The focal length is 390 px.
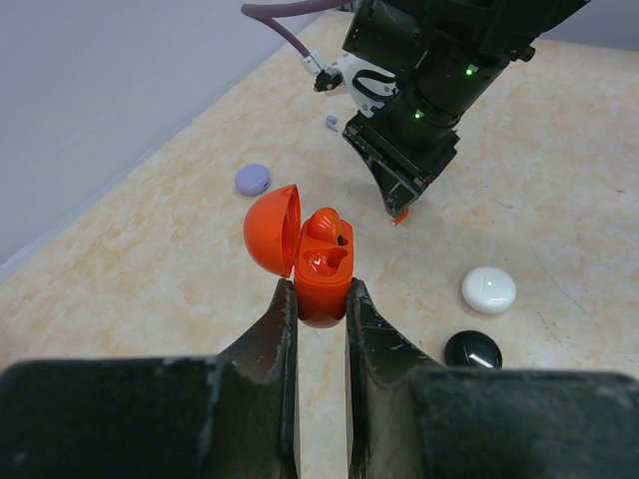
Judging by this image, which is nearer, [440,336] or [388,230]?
[440,336]

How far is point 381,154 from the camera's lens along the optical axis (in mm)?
390

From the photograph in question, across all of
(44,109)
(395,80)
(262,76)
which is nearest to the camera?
(395,80)

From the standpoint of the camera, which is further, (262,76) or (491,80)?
(262,76)

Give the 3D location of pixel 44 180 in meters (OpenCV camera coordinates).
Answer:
(-0.392, -0.084, 0.540)

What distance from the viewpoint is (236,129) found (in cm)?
63.2

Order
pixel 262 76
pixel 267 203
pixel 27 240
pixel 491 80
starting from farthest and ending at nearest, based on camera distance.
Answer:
pixel 262 76 > pixel 27 240 > pixel 491 80 > pixel 267 203

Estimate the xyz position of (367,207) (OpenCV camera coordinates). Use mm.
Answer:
(54, -41, 485)

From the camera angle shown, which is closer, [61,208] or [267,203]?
[267,203]

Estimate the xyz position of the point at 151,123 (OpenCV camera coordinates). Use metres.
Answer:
(-0.282, -0.190, 0.630)

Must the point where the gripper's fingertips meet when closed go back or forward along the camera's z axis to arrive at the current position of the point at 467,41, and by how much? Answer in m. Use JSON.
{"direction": "forward", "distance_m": 0.123}

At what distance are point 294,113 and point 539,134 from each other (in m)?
0.36

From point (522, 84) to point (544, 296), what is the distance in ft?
1.15

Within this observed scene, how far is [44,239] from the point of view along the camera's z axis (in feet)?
1.84

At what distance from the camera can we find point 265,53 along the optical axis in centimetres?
75.0

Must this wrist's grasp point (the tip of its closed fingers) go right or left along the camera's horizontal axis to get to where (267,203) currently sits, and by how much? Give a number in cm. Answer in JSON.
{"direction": "left", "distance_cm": 2.1}

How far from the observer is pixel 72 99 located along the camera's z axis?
0.53 m

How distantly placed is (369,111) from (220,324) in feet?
0.89

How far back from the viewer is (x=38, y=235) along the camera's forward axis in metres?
0.56

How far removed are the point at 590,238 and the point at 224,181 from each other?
460mm

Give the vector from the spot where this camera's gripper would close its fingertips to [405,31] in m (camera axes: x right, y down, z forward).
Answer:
(0.057, -0.169, 0.128)

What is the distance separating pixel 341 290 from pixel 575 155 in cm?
47.3

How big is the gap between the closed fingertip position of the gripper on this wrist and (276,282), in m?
0.30

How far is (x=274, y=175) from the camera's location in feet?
1.81

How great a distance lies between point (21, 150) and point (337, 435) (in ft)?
1.73

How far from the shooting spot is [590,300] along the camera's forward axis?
14.41 inches

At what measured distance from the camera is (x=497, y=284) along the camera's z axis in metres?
0.37
